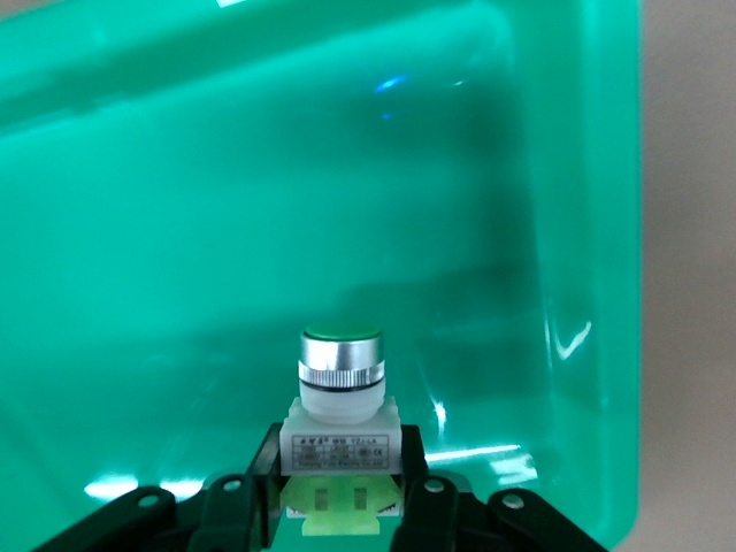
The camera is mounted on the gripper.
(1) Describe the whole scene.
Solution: A gripper is holding a push-button switch with a metallic ring and a printed label on its body. Below it is a shiny green plastic tray that is otherwise empty in view. A plain greyish-brown surface can be seen beyond the tray's right edge.
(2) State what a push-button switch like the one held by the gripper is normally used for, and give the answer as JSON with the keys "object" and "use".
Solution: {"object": "push-button switch", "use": "controlling an electrical circuit or machine when pressed"}
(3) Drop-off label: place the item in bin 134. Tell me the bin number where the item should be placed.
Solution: The item should be placed in bin 134.
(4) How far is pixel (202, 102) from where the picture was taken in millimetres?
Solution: 157 millimetres
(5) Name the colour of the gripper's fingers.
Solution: Black
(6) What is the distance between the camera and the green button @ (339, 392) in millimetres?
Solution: 138 millimetres
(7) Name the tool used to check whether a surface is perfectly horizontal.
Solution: A spirit level
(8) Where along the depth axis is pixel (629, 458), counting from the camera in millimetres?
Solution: 186 millimetres
